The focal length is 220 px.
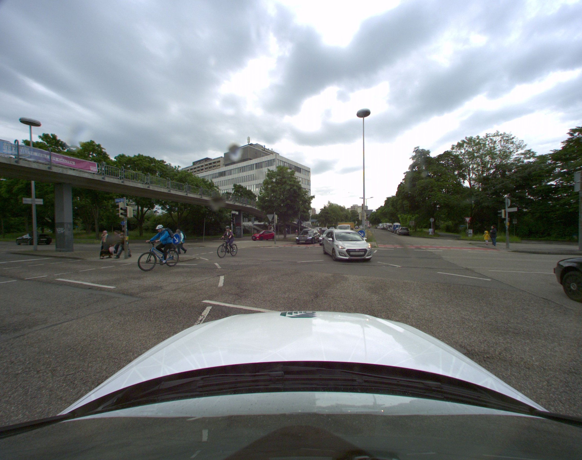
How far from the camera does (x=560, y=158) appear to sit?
22.9 meters

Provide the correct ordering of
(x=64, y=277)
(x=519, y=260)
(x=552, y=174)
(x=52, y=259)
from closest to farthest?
(x=64, y=277) → (x=519, y=260) → (x=52, y=259) → (x=552, y=174)

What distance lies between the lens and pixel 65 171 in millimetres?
14414

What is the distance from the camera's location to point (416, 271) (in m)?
7.57

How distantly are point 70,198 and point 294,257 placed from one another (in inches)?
667

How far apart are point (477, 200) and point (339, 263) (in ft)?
95.6

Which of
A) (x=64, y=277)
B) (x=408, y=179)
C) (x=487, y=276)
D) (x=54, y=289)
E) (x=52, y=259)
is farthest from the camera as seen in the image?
(x=408, y=179)

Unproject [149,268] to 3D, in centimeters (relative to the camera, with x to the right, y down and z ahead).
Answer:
(-564, 151, 843)

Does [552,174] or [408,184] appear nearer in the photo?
[552,174]

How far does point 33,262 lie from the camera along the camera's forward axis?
11.4 meters

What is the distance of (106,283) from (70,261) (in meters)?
8.23

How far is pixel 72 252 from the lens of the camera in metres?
15.7

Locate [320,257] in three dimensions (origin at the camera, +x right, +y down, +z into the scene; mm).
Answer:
(1384, 1538, 11941)

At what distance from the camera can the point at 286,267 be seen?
877 cm

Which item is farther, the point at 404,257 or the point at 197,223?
the point at 197,223

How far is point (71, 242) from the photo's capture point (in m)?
15.7

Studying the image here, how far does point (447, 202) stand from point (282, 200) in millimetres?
24130

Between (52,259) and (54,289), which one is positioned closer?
(54,289)

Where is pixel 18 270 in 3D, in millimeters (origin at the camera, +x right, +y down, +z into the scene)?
(-11478, 1695, 9045)

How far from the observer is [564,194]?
23040 mm

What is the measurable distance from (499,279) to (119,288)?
10.6 m

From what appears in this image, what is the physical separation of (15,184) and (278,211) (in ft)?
123

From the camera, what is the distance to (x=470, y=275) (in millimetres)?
6890
